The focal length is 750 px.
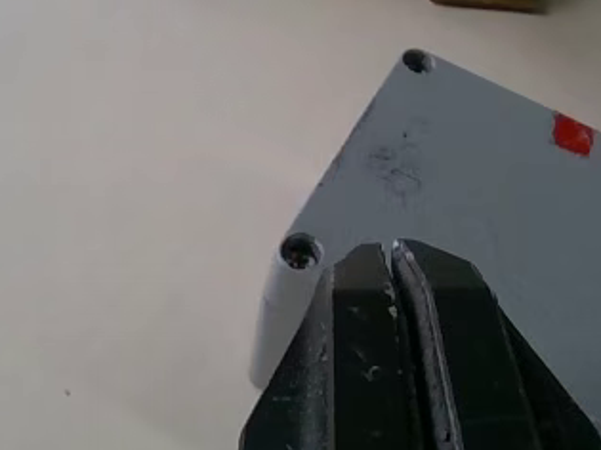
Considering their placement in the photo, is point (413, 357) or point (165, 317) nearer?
point (413, 357)

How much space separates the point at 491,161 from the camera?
16.6cm

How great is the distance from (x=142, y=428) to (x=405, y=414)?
0.423 ft

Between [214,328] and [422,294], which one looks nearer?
[422,294]

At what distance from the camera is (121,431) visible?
17.8 cm

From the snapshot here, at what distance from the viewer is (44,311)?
7.54 inches

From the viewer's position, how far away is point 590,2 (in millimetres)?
295

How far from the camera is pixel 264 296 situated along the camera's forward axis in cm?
15.3

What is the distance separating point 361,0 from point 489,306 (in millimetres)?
221

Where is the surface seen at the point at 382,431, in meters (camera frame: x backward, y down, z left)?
(-0.061, 0.017, -0.007)

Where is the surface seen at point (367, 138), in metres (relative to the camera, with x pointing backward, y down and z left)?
(-0.165, -0.019, -0.015)

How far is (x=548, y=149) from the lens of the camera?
0.17 m

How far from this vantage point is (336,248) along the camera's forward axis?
0.484 feet

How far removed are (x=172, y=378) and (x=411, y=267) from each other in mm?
117

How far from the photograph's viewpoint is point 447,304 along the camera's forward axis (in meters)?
0.07

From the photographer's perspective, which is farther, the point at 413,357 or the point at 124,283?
the point at 124,283

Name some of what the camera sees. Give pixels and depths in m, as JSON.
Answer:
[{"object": "lid", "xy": [508, 214], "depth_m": 0.159}]
